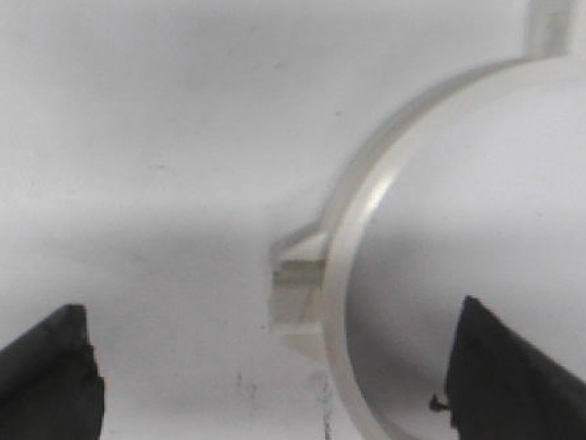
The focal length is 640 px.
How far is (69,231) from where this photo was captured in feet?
0.520

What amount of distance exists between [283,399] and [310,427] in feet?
0.037

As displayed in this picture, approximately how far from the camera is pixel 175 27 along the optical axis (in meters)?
0.152

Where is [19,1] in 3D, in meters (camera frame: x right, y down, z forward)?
(-0.062, -0.049, 0.146)

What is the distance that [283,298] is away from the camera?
154 millimetres

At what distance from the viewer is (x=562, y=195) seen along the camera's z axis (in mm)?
175

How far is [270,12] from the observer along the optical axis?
0.506ft

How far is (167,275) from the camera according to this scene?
0.164 meters

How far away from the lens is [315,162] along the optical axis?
163 mm

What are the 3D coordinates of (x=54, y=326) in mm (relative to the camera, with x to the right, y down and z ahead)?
(-38, 17, 102)

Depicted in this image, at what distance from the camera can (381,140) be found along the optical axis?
159 mm

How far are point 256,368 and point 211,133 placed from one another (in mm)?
63

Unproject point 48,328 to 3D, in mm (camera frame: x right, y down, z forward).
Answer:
(-38, 17, 101)

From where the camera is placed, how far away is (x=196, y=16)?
152 mm

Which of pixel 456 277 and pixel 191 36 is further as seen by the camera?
pixel 456 277

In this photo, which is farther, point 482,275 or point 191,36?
point 482,275

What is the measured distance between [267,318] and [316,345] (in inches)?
0.67

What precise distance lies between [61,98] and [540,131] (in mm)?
121

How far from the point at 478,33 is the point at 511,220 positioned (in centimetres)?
5.0

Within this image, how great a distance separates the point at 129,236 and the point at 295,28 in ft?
0.215
